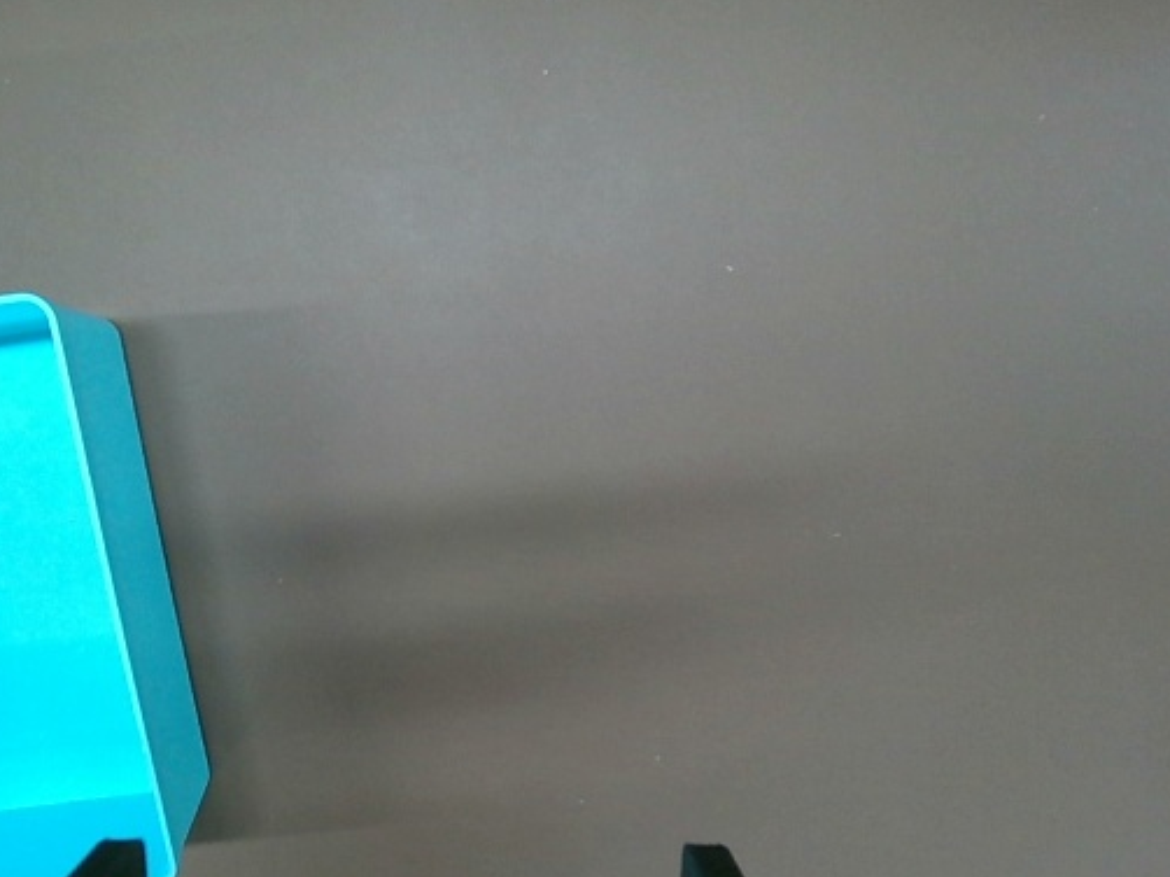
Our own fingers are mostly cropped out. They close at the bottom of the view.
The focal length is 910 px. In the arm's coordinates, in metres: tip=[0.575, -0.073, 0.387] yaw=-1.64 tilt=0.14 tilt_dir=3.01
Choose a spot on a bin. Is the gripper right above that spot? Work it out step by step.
Bin: pixel (143, 577)
Going straight down, the gripper lands at: (463, 474)
Offset right in the image ~ -0.182 m
Offset up in the image ~ -0.047 m
Image right, in the arm's axes = (cos(yaw), sin(yaw)) = (cos(-1.64), sin(-1.64)) = (-0.069, -0.998)
Image up, in the arm's axes = (-sin(yaw), cos(yaw)) = (0.998, -0.069)
Move = offset right * image right + offset up * image up = -0.182 * (-0.069, -0.998) + (-0.047) * (0.998, -0.069) = (-0.034, 0.185) m
Goal = tip + move = (0.575, -0.073) + (-0.034, 0.185) = (0.541, 0.112) m
Length of the move = sqrt((-0.034)**2 + 0.185**2) = 0.188 m
Lined up (within 0.02 m)? 0.188 >= 0.02, so no
